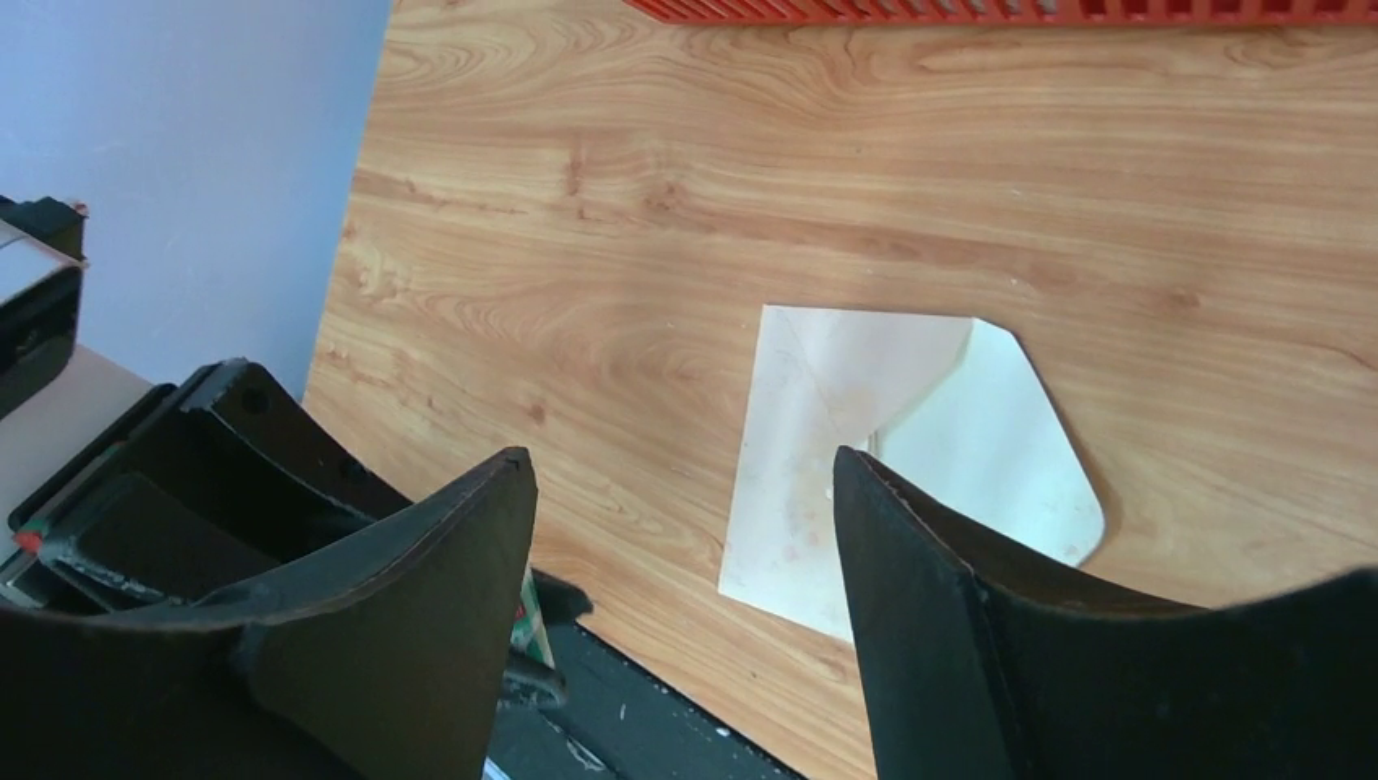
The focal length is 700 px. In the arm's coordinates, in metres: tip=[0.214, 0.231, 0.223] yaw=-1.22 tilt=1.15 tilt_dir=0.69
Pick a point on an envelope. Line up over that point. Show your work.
Envelope: pixel (910, 389)
Where the gripper would land: (953, 485)
Gap right in the image ≈ -0.015 m
Gap up in the image ≈ 0.045 m
Image right, in the arm's axes = (cos(yaw), sin(yaw)) = (cos(-1.22), sin(-1.22)) = (0.344, -0.939)
Image up, in the arm's axes = (-sin(yaw), cos(yaw)) = (0.939, 0.344)
Move = gap right × image right + gap up × image up = -0.015 × (0.344, -0.939) + 0.045 × (0.939, 0.344) = (0.037, 0.030) m
New position = tip + move = (0.214, 0.231) + (0.037, 0.030) = (0.251, 0.261) m
Distance to move = √(0.037² + 0.030²) = 0.048 m
Already lined up (within 0.02 m)? 0.048 ≥ 0.02, so no
